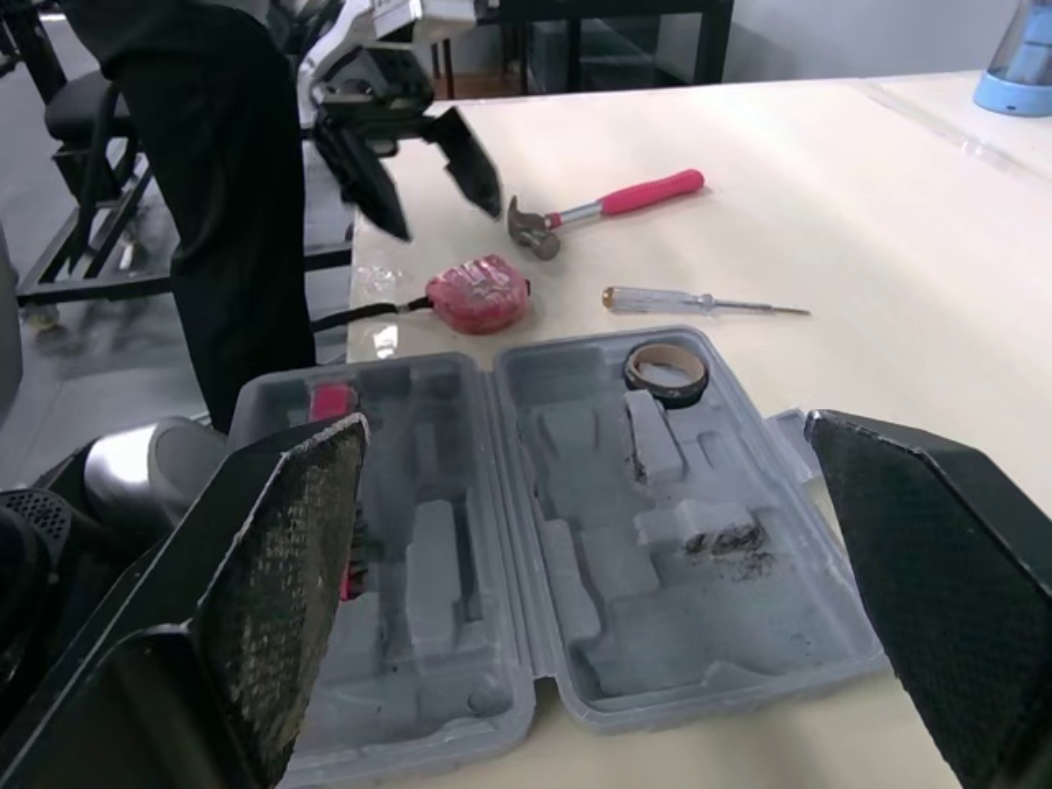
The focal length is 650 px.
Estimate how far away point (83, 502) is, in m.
0.380
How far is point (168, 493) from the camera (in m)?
0.387
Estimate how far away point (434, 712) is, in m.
0.216
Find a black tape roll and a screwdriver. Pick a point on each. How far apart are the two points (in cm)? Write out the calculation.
Black tape roll: at (659, 354), depth ≈ 34.3 cm
Screwdriver: at (618, 299), depth ≈ 39.3 cm
Gap across the image ≈ 3.9 cm
Depth gap = 39.3 − 34.3 = 5.0 cm
Total distance = √(gap across the image² + depth gap²) = √(3.9² + 5.0²) = 6.3 cm
